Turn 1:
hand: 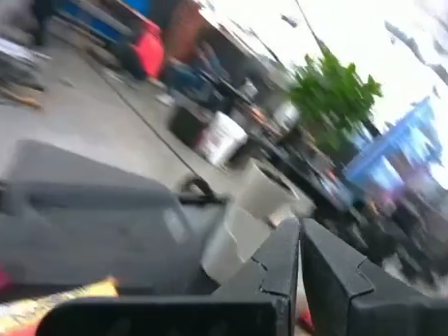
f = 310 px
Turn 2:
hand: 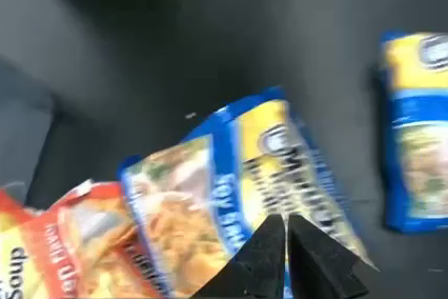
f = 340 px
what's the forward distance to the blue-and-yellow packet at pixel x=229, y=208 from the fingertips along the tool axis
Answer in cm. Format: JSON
{"result_cm": 8.0}
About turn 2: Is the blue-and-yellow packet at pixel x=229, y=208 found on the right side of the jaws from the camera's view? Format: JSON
{"result": false}
